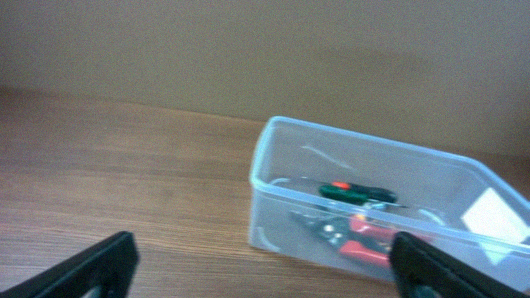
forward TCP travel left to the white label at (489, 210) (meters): 0.210
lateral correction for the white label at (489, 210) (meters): right: 0.296
